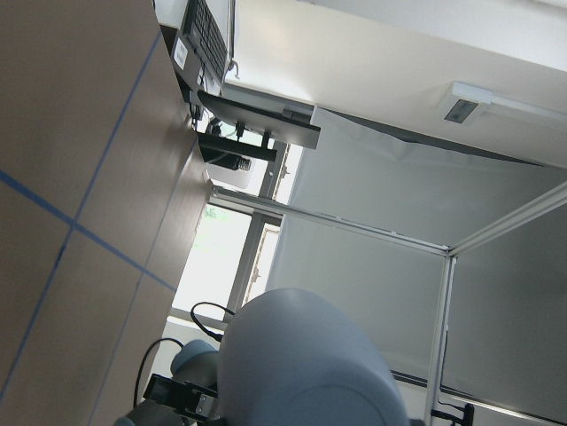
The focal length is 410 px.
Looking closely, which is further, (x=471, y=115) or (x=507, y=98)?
(x=471, y=115)

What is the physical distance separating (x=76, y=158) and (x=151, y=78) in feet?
0.847

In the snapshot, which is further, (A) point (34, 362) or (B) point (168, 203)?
(B) point (168, 203)

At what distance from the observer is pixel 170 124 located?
0.961 m

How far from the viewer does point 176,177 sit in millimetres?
1099

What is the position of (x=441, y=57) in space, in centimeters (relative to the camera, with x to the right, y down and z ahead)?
(91.8, -91.3, 238.5)

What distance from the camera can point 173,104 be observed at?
94.6 centimetres

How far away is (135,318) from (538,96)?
2594mm

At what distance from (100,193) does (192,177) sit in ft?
1.704

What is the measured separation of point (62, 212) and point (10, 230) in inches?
4.31

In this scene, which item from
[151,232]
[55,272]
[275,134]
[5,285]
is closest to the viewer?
[5,285]

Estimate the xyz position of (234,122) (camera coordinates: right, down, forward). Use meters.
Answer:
(-0.143, -0.267, 1.199)

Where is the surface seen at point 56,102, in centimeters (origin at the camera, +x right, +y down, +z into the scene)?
(-30.3, -14.9, 54.6)

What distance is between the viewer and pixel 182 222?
1.261 m

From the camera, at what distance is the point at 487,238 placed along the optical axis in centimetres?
126.1

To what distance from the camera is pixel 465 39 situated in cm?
224.6

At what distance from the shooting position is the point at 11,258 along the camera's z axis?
53.9 centimetres

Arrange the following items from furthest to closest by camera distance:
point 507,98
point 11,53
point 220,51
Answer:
point 507,98 → point 220,51 → point 11,53

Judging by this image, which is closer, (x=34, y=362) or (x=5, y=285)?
(x=5, y=285)

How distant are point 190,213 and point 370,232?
2.191 ft

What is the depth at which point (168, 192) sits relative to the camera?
106.7cm

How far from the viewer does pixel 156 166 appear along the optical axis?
3.099ft

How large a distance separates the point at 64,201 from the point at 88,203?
2.81 inches
